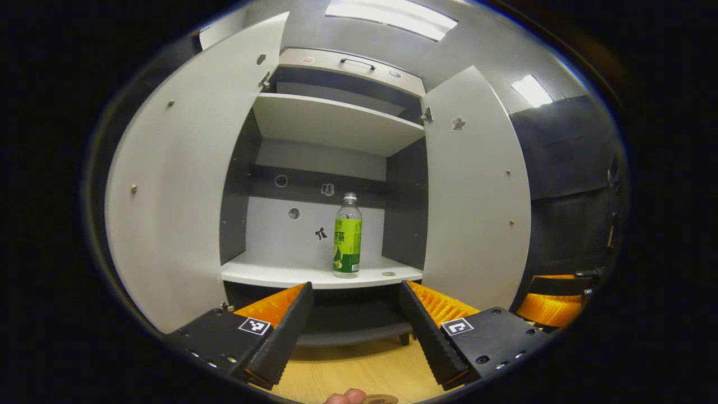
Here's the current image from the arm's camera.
(1) From the camera, how far is the surface at (291, 230)?
Solution: 533 mm.
(2) What's the z-distance of the surface at (406, 188) from the camera?
Solution: 526 mm.
(3) Relative to the camera, is the surface at (349, 165) nearer than the surface at (234, 96)? Yes or no?
Solution: No.
(4) what is distance of the surface at (436, 267) to the camera
Solution: 357 mm.
(5) I'd like the distance from the camera to the surface at (346, 86).
Solution: 439 mm.
(6) Distance from the surface at (436, 267) to the surface at (234, 96)?
Solution: 553 mm.
(7) Work out how far the surface at (412, 107) is from the camera's viewpoint.
Solution: 495 mm.
